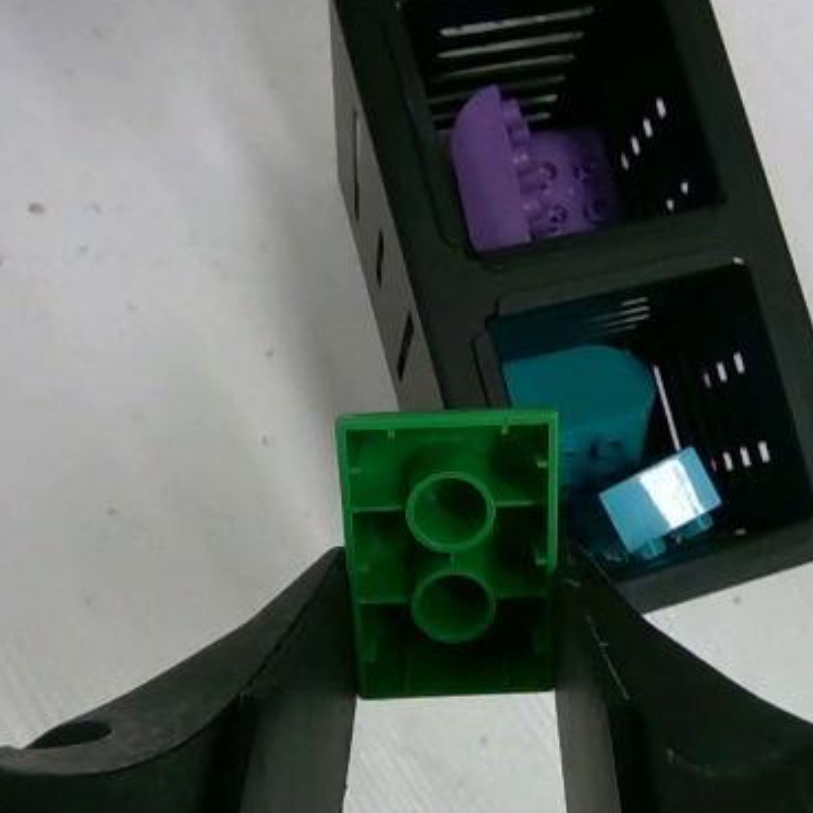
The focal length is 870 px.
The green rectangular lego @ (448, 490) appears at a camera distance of 5.5 inches.
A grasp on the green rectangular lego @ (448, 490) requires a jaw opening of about 1.3 inches.
